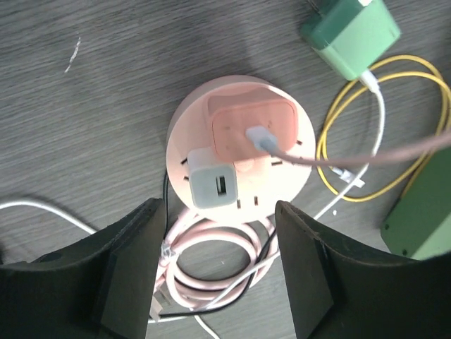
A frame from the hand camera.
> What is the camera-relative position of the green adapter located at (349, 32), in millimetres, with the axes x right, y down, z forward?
73, -82, 162
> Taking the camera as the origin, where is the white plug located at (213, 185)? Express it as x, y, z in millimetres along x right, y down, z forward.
-7, 8, 154
